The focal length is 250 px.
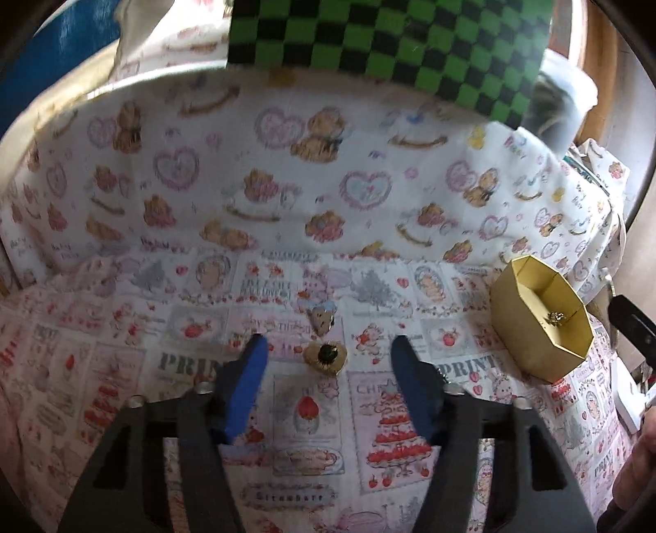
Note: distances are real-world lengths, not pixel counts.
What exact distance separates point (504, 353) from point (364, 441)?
135mm

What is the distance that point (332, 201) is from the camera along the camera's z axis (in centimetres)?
17.2

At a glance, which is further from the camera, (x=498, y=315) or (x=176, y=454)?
(x=498, y=315)

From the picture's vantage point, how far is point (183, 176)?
0.463ft

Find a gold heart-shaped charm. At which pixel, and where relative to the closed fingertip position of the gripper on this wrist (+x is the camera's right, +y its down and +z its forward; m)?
[325, 358], offset (0.000, 0.015, 0.011)

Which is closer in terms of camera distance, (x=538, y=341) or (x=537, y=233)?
(x=538, y=341)

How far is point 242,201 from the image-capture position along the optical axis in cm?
16.2

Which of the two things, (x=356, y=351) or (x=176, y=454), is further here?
(x=356, y=351)

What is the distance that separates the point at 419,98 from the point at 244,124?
0.104 metres

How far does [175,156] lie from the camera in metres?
0.129

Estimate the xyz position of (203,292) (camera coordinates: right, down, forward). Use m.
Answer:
(-0.085, 0.013, 0.160)

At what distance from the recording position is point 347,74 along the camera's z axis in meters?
0.106

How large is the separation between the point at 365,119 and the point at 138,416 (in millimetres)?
175

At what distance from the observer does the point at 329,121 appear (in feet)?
0.418

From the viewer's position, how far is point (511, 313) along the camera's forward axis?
0.525ft

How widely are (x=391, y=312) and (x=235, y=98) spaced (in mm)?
173

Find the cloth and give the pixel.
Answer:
(287, 431)

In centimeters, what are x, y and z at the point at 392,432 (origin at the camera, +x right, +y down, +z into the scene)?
(3.7, 8.8, 11.7)

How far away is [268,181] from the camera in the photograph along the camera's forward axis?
0.154 meters
